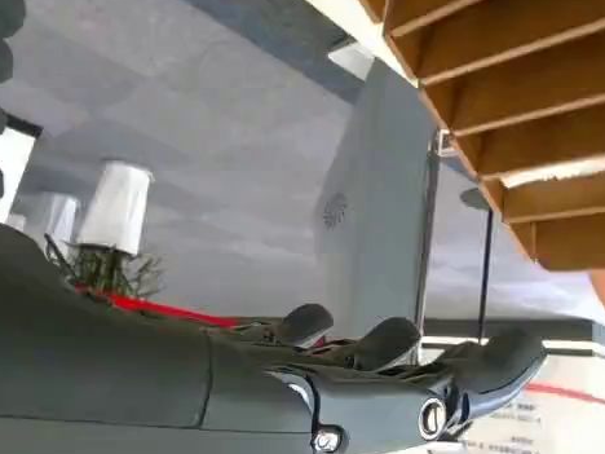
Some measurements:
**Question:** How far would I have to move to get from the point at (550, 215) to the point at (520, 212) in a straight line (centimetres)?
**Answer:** 1.3 centimetres

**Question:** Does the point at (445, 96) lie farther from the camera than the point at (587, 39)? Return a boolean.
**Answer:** true

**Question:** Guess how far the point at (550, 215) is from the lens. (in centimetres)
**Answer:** 22.5 centimetres

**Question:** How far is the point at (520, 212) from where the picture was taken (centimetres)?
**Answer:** 23.5 centimetres

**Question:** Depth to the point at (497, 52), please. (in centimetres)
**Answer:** 18.4 centimetres

